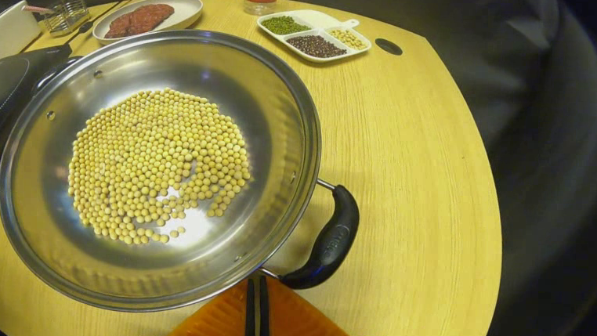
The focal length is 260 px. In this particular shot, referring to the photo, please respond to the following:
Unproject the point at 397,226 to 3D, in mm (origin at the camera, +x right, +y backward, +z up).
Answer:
(98, -226, -62)

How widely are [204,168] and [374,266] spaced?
0.175m

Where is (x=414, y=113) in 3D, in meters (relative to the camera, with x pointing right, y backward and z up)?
(0.163, -0.317, 0.086)

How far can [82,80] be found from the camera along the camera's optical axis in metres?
0.175

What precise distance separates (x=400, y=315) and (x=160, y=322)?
0.208m

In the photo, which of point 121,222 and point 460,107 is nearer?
point 121,222

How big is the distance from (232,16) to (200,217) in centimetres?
42.0

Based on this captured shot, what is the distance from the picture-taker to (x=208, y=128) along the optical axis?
213mm

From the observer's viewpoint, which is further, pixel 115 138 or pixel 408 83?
pixel 408 83

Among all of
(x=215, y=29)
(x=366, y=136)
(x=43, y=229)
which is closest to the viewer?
(x=43, y=229)

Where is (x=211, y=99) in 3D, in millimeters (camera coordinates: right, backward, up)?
(-82, -226, 77)

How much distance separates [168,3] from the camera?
363 millimetres

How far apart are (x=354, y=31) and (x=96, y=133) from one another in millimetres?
430

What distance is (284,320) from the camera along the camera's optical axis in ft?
0.311

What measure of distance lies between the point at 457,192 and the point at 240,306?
28.0 cm

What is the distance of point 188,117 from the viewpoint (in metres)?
0.216

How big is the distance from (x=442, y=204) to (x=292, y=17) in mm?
408

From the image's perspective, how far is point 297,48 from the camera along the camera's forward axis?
0.322 meters

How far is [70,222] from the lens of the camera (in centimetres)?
14.0

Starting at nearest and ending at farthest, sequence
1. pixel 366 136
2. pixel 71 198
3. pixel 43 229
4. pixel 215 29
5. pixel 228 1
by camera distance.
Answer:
1. pixel 43 229
2. pixel 71 198
3. pixel 366 136
4. pixel 215 29
5. pixel 228 1

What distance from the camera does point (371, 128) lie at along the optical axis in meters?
0.282

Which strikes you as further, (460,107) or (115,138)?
(460,107)

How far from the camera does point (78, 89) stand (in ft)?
0.576
